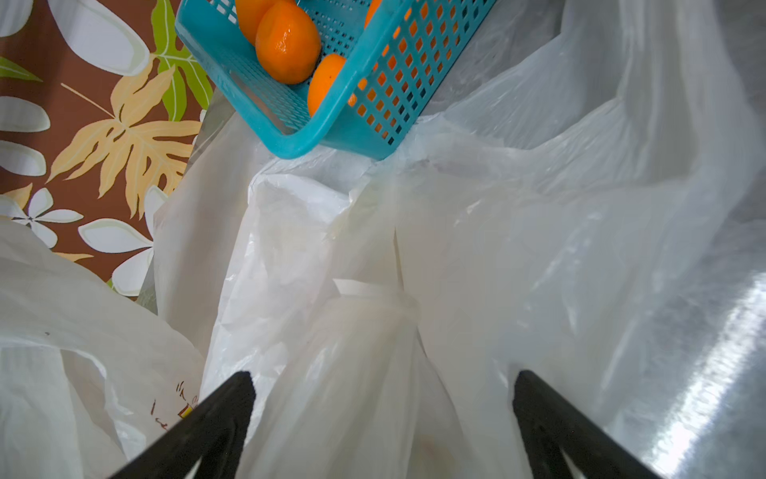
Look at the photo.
How far apart sideways are the gripper tips and the teal basket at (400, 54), and in what direction?
1.1 cm to the right

How far forward, along the gripper's axis, is the teal basket from the tips of the jaws?
~12.2 cm

